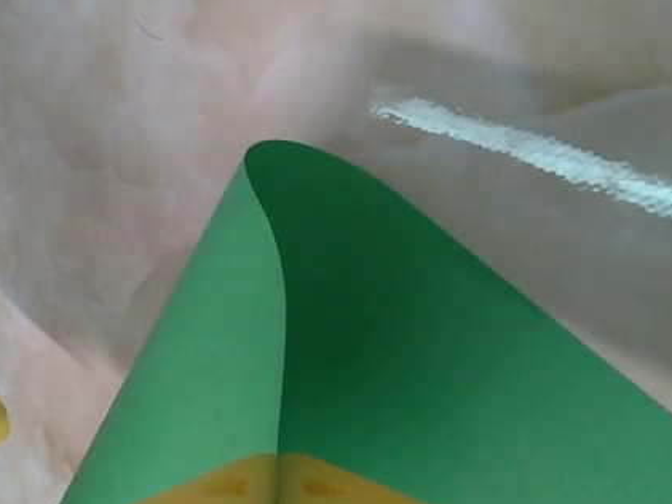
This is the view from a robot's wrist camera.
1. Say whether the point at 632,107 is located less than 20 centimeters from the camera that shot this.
Yes
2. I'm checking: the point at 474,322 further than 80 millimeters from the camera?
Yes
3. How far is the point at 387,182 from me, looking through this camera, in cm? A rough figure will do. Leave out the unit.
13
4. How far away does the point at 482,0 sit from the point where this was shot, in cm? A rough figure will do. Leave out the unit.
11
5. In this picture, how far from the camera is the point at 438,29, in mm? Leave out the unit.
115
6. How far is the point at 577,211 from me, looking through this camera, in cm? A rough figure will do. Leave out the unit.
11
